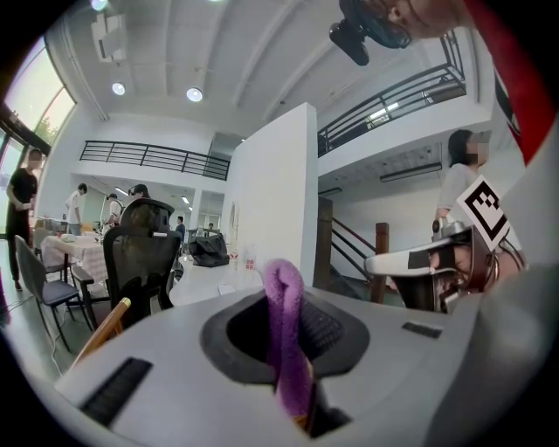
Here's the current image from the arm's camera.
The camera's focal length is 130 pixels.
> Depth estimate for pixel <250, 208>, please. [m] A rough figure will do. Return JSON.
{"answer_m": 1.4}
> Depth estimate for pixel <273, 166>, please. [m] A rough figure will do. Return JSON.
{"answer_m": 1.0}
> Depth estimate for pixel <238, 230>, please. [m] A rough figure will do. Return JSON.
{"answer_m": 1.7}
> Depth estimate for pixel <204, 128>, please. [m] A rough figure will do. Return JSON.
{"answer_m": 3.4}
